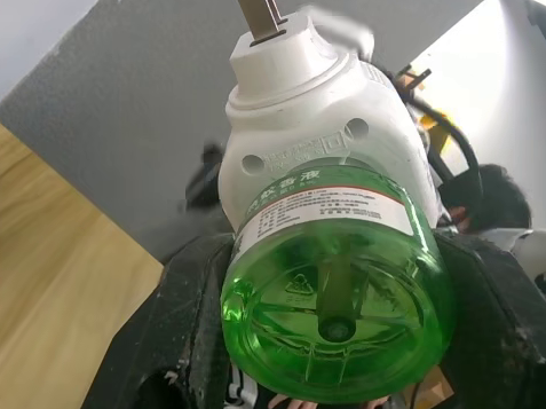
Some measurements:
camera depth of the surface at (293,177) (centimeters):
9.5
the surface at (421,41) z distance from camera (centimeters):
69.7
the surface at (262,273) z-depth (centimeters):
7.7
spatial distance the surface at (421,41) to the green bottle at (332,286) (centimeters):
71.0
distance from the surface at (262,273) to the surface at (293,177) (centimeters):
2.6
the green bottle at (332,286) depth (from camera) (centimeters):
7.8
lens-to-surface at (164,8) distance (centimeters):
62.5
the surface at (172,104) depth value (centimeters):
70.1
